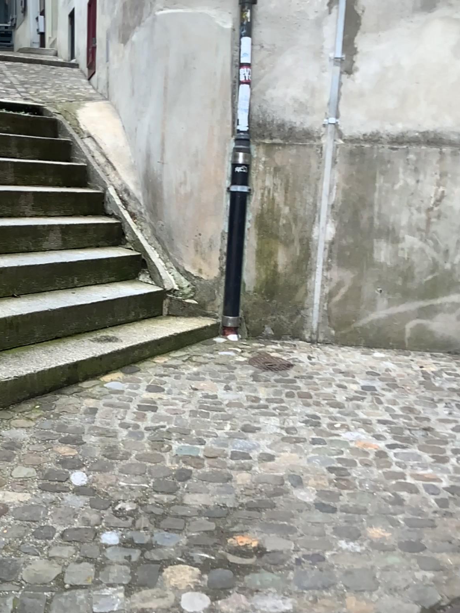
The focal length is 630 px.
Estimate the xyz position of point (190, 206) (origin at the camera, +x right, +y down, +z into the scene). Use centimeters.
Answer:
(-26, -66, 415)

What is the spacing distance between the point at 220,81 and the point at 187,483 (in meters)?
2.63

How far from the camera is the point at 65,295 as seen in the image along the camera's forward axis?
3.67 metres

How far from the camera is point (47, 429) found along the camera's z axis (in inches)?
105

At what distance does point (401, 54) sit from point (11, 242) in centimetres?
269

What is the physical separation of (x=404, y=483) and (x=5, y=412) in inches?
67.7

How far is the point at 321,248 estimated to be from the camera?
408 centimetres

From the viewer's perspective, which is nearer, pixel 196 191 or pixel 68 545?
pixel 68 545

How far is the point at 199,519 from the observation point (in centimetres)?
218

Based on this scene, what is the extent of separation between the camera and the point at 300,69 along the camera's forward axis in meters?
3.99

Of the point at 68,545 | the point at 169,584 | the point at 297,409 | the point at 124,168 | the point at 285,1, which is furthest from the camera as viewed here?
the point at 124,168

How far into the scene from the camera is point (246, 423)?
2923 millimetres

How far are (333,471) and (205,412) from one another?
720 millimetres

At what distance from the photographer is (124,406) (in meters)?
2.98

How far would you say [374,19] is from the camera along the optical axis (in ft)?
12.9

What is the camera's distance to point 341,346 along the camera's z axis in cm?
408

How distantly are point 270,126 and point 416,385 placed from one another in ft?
6.03

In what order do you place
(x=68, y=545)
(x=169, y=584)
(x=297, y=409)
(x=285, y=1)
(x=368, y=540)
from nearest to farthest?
(x=169, y=584) < (x=68, y=545) < (x=368, y=540) < (x=297, y=409) < (x=285, y=1)

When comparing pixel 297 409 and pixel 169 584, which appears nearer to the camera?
pixel 169 584

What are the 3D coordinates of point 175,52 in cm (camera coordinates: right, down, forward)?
(-36, -167, 413)

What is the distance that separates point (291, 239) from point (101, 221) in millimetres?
1395

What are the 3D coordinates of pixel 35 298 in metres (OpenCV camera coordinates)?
(-1.09, -0.04, 3.52)

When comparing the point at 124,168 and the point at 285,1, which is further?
the point at 124,168
